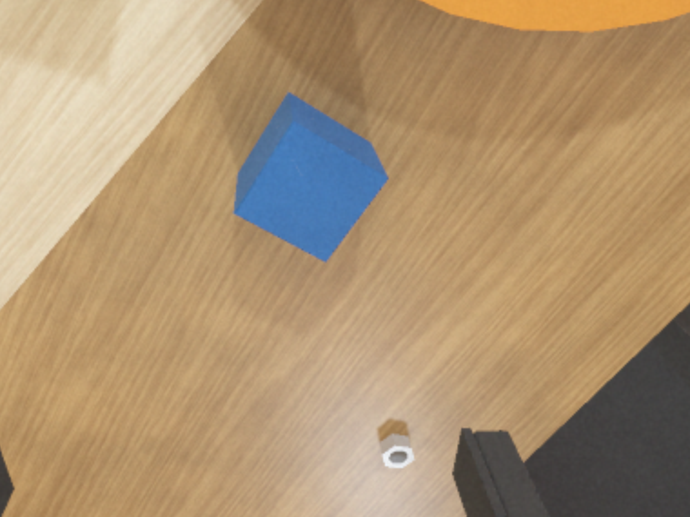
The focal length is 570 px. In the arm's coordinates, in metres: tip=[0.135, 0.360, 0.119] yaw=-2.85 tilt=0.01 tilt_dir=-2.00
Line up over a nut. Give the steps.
Nut: pixel (398, 456)
Where the gripper would land: (243, 276)
Error right in the picture ≈ 0.064 m
Error up in the picture ≈ -0.093 m
Picture right, in the arm's axes = (cos(yaw), sin(yaw)) = (cos(-2.85), sin(-2.85)) = (-0.958, -0.287)
Picture up, in the arm's axes = (-sin(yaw), cos(yaw)) = (0.287, -0.958)
Move = error right · picture right + error up · picture up = 0.064 · (-0.958, -0.287) + (-0.093) · (0.287, -0.958) = (-0.088, 0.071) m
Target = tip + move = (0.135, 0.360) + (-0.088, 0.071) = (0.047, 0.431) m
Length of the move = √((-0.088)² + 0.071²) = 0.113 m
Already lined up (within 0.02 m)? 0.113 ≥ 0.02, so no
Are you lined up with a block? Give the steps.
Block: pixel (307, 178)
Where the gripper would land: (243, 276)
Error right in the picture ≈ 0.021 m
Error up in the picture ≈ 0.050 m
Picture right, in the arm's axes = (cos(yaw), sin(yaw)) = (cos(-2.85), sin(-2.85)) = (-0.958, -0.287)
Picture up, in the arm's axes = (-sin(yaw), cos(yaw)) = (0.287, -0.958)
Move = error right · picture right + error up · picture up = 0.021 · (-0.958, -0.287) + 0.050 · (0.287, -0.958) = (-0.006, -0.054) m
Target = tip + move = (0.135, 0.360) + (-0.006, -0.054) = (0.129, 0.306) m
Length of the move = √((-0.006)² + (-0.054)²) = 0.054 m
Lined up (within 0.02 m)? 0.054 ≥ 0.02, so no
